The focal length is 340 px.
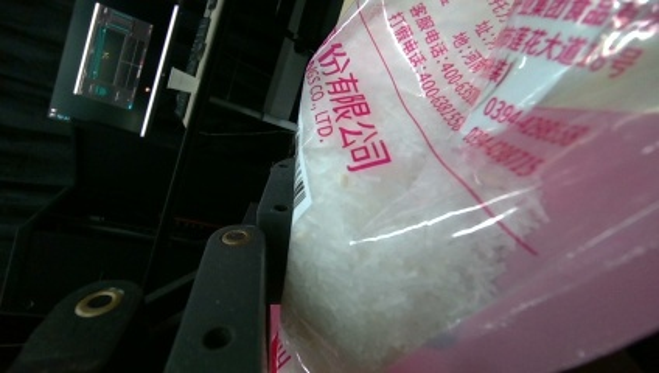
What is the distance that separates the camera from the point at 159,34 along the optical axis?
157.5 centimetres

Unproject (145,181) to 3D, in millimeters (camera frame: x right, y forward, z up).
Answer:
(-1013, 1849, 32)

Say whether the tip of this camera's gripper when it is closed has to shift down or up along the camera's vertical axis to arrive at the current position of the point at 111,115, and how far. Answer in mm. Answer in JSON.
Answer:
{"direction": "up", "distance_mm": 344}

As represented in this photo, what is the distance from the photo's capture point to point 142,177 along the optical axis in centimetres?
183.9

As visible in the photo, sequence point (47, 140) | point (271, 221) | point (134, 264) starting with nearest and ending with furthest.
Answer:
point (271, 221) → point (134, 264) → point (47, 140)

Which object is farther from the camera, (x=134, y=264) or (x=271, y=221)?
(x=134, y=264)

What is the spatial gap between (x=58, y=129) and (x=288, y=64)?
1.333 metres

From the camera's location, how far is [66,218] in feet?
5.504

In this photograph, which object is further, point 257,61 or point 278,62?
point 257,61

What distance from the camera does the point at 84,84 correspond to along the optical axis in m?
1.523

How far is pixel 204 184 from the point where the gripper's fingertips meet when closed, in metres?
1.709

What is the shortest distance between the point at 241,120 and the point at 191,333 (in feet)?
5.878

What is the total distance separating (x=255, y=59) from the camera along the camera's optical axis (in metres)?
1.874

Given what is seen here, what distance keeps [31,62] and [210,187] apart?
44.89 inches

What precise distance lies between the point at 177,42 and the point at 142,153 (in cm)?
60.3

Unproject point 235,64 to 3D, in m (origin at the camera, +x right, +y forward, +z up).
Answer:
(-0.512, 1.837, 0.668)

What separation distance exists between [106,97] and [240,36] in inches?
29.10

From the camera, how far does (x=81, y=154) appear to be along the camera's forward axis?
5.645 ft

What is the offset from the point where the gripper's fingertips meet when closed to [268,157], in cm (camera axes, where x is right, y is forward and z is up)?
(-34.4, 173.2, 16.7)

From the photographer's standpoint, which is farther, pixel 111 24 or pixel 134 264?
pixel 134 264

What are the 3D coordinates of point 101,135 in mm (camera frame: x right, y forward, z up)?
(-1161, 1709, 260)

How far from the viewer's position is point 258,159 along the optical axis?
1.829 metres

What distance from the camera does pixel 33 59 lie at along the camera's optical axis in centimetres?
173.6

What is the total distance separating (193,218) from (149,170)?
1.315 ft

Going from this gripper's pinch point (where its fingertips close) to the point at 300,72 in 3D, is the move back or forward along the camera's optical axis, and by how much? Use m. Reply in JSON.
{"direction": "forward", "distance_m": 1.610}

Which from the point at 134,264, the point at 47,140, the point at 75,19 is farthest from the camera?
the point at 47,140

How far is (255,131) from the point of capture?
70.06 inches
